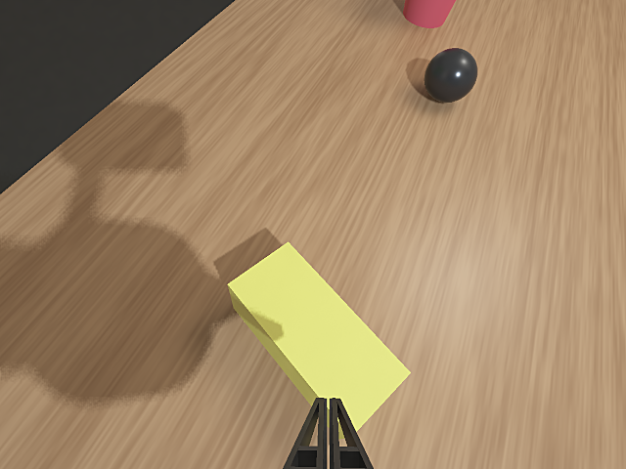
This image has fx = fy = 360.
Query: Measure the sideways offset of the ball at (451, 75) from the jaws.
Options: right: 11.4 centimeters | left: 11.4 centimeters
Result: right: 11.4 centimeters
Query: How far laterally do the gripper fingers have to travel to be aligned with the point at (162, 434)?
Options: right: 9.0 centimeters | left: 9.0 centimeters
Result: left: 9.0 centimeters
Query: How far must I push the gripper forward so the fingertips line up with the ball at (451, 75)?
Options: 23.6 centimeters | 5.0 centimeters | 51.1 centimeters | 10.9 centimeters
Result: 23.6 centimeters
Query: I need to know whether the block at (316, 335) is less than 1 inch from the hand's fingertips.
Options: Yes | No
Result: No
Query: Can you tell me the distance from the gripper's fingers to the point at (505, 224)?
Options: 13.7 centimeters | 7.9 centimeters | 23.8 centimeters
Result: 23.8 centimeters
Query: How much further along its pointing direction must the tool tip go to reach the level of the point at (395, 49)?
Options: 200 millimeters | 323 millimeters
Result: 323 millimeters
